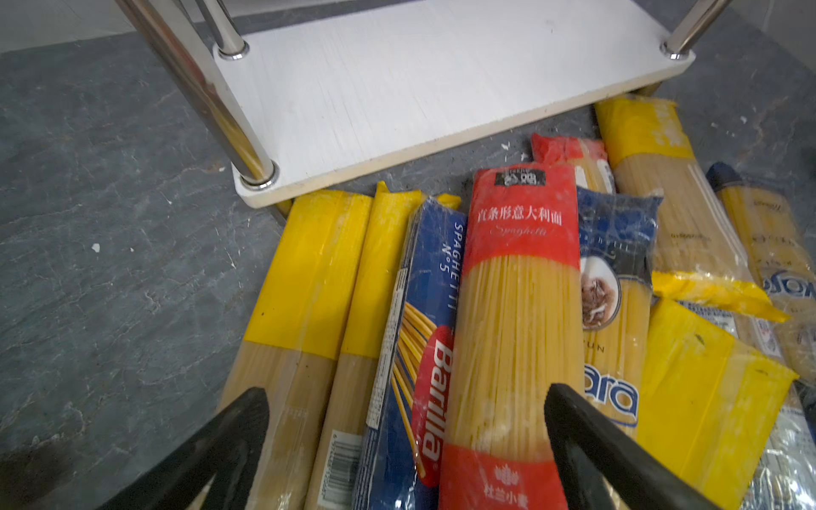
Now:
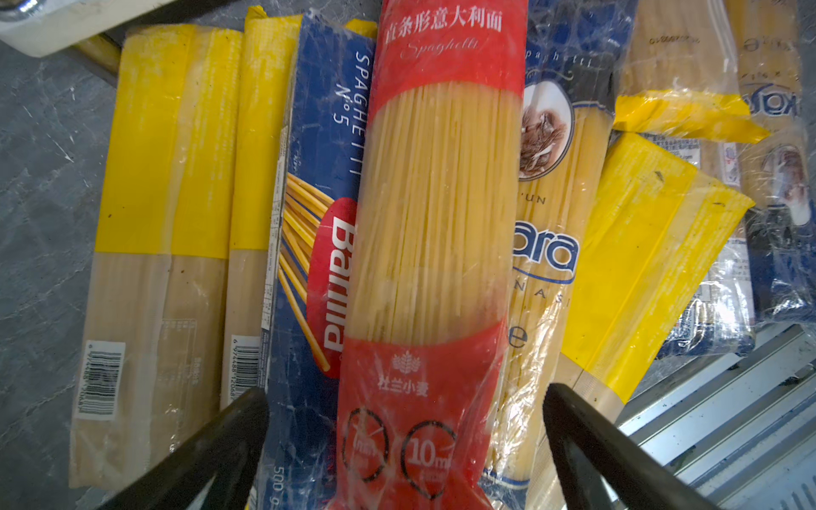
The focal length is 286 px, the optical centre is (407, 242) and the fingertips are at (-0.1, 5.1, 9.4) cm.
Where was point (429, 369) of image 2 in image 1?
[526, 483]
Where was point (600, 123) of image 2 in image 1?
[641, 292]
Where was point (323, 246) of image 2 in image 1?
[427, 362]
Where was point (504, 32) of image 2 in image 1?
[563, 226]
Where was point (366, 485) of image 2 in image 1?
out of view
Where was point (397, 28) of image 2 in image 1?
[487, 213]
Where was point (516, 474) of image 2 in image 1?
out of view
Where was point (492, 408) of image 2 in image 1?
out of view
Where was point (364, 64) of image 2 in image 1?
[459, 231]
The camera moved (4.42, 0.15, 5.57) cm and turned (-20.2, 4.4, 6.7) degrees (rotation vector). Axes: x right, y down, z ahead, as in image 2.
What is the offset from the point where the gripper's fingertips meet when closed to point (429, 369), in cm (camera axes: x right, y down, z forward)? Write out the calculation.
In image 1: (526, 483)
Lens distortion: small
With the camera's turn undone = (526, 483) rotated by (20.2, -4.4, -6.7) degrees = (499, 332)
Parallax in x = 499 − 429 = 70 px
Pixels from centre = 499 − 407 = 92 px
Depth = (focal length × move right − pixels from centre × move ahead) / parallax = (286 × 4.42 − 92 × 5.57) / 70 = (1264.12 − 512.44) / 70 = 751.68 / 70 = 10.7 cm
Right of the camera ≈ 0.8 cm
Down from the camera ≈ 4.4 cm
From the fingertips = (right, down, depth) − fingertips = (0.8, 4.4, 10.7) − (-0.1, 5.1, 9.4) = (0.9, -0.7, 1.3) cm
Between the fingers? maybe
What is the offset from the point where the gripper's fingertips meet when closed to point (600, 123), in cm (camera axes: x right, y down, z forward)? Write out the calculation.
In image 1: (641, 292)
Lens distortion: small, but non-square pixels can throw off triangulation
Depth ≈ 15.8 cm
Right of the camera ≈ 10.7 cm
Down from the camera ≈ -6.2 cm
From the fingertips = (right, down, depth) − fingertips = (10.7, -6.2, 15.8) − (-0.1, 5.1, 9.4) = (10.8, -11.3, 6.4) cm
Between the fingers? no
